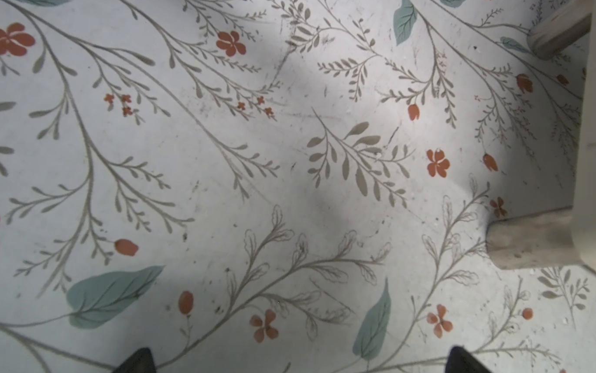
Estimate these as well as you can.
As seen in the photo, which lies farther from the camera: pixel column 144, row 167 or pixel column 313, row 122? pixel column 313, row 122
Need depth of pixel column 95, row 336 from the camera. 4.1in
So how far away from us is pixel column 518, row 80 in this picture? 8.2in
